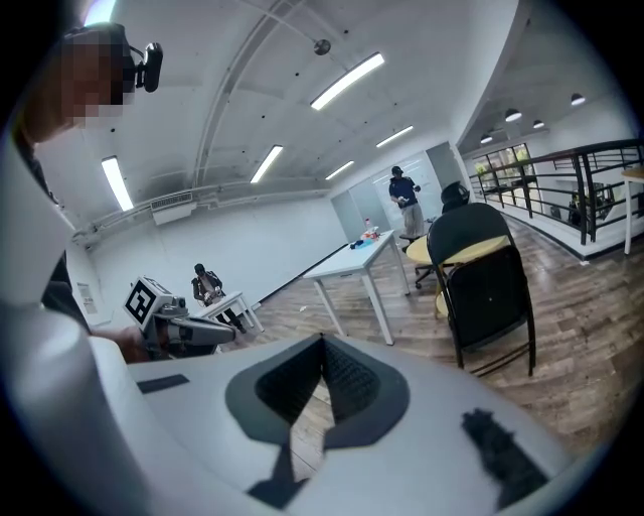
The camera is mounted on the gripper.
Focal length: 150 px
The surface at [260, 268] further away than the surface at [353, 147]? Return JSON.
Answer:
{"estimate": false}
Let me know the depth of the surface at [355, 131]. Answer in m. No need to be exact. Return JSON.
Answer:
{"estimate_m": 3.9}
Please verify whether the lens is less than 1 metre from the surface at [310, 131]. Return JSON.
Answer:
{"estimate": false}
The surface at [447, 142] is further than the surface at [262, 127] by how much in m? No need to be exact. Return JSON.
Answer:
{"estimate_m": 0.8}
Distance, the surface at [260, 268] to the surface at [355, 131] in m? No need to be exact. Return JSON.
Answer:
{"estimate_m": 5.2}
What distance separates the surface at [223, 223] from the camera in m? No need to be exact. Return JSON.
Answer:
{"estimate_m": 3.5}
